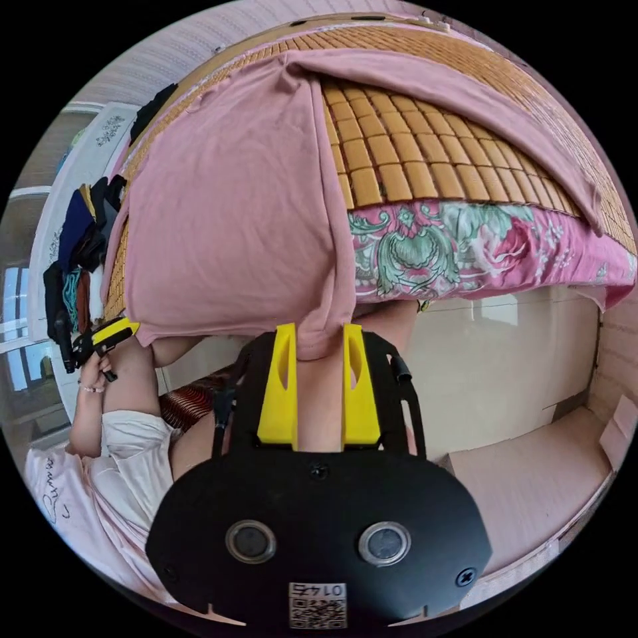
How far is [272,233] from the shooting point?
0.156 meters

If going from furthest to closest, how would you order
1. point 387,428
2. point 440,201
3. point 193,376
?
point 193,376
point 440,201
point 387,428

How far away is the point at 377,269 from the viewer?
157 millimetres

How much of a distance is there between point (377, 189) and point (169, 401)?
610 millimetres

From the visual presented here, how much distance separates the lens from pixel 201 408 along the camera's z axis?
15.05 inches

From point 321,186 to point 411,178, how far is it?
79mm

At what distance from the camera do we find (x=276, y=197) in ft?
0.470

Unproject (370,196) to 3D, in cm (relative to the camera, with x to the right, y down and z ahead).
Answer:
(4.2, -10.9, 13.3)

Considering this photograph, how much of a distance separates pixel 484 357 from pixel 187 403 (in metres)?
0.983

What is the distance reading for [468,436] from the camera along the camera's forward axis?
1.939ft

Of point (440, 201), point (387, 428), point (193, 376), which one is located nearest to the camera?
point (387, 428)

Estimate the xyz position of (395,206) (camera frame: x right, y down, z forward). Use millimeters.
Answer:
(64, -101, 132)

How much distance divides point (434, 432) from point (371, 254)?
2.772ft

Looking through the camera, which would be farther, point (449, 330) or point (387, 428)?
point (449, 330)

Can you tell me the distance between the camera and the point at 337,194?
13.1 centimetres

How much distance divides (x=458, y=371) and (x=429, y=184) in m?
0.699

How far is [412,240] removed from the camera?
137mm

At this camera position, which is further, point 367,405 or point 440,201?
point 440,201

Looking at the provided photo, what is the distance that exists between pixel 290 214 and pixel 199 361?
3.954 feet

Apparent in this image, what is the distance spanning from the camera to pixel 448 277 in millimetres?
149

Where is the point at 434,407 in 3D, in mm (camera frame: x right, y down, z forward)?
(456, 326, 626)

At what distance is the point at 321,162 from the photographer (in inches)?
4.93

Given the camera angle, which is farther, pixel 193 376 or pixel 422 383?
pixel 193 376
